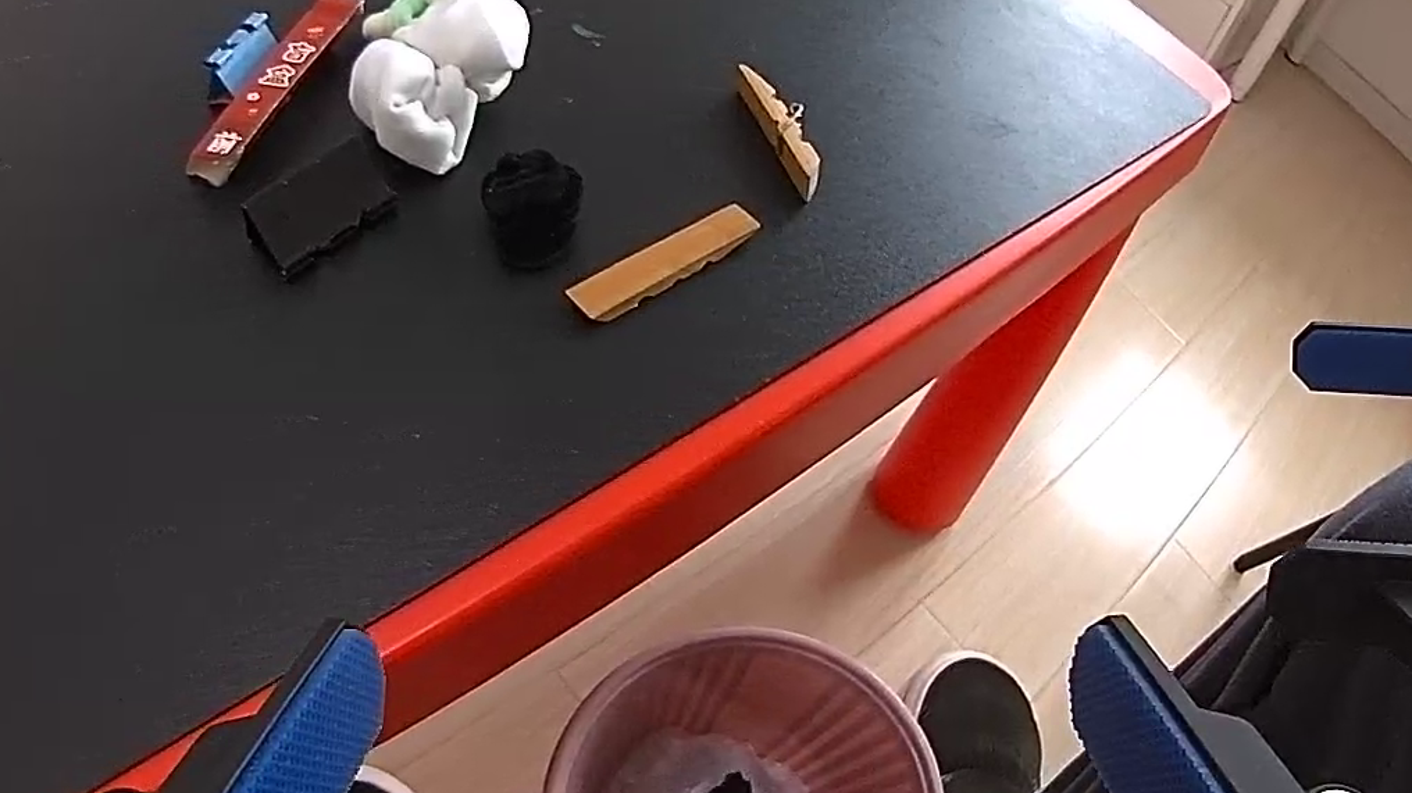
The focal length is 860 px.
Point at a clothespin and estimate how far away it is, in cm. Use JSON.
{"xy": [777, 134], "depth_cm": 26.1}
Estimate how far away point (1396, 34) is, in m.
1.351
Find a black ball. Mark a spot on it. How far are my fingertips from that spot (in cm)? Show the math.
Where the fingertips would meet: at (725, 622), depth ~ 13.1 cm
Black ball: at (531, 203), depth ~ 22.0 cm
Ahead = object depth - fingertip depth = 22.0 - 13.1 = 8.9 cm
Right of the fingertips ~ -5.2 cm
Down from the fingertips ~ -8.7 cm
Total distance = sqrt(ahead**2 + right**2 + down**2) = sqrt(8.9**2 + (-5.2)**2 + (-8.7)**2) = 13.5 cm
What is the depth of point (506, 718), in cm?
59.8
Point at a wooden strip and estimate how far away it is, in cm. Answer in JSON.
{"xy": [666, 282], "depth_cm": 22.9}
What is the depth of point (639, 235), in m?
0.240
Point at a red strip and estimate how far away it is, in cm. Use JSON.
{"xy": [274, 85], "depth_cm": 23.6}
